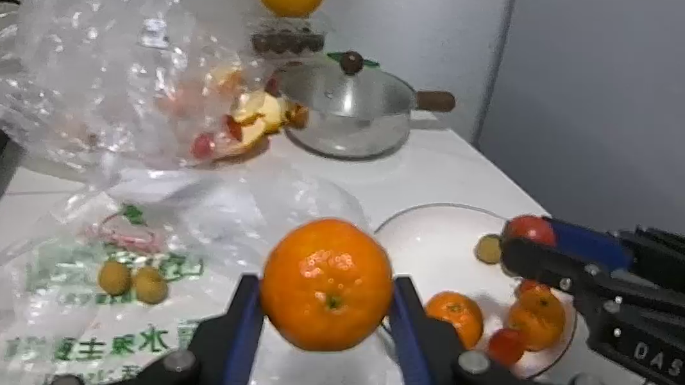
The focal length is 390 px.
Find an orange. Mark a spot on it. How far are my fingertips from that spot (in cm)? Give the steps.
Where the fingertips would meet: at (322, 292), depth ≈ 13.1 cm
Orange: at (326, 284), depth ≈ 10.3 cm
Forward = object depth - fingertip depth = 10.3 - 13.1 = -2.8 cm
Right of the fingertips ≈ 0.1 cm
Down from the fingertips ≈ -1.0 cm
Total distance = √(forward² + right² + down²) = √((-2.8)² + 0.1² + (-1.0)²) = 3.0 cm
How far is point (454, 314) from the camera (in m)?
0.231
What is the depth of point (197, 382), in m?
0.074
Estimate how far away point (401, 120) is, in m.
0.437
